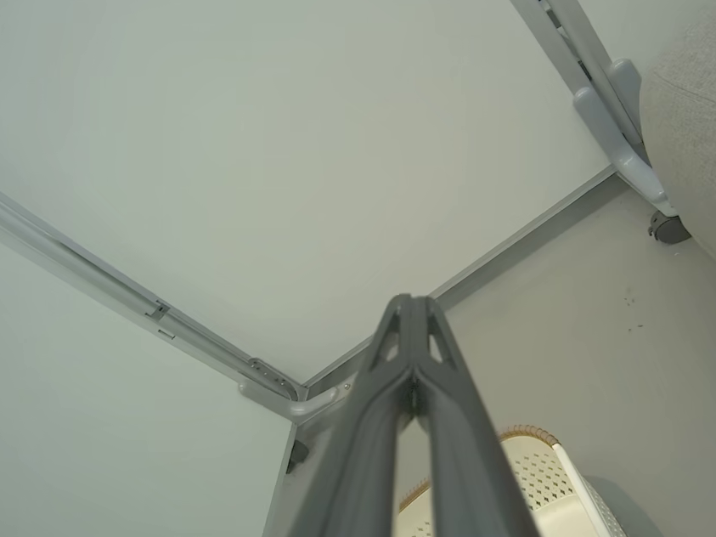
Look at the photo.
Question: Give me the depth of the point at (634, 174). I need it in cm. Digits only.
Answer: 67.2

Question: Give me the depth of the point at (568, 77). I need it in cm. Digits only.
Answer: 67.1

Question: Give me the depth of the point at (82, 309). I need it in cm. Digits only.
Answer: 85.5

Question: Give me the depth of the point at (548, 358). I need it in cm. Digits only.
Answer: 67.2

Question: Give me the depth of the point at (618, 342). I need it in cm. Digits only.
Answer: 58.6

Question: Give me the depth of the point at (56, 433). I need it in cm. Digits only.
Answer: 70.8

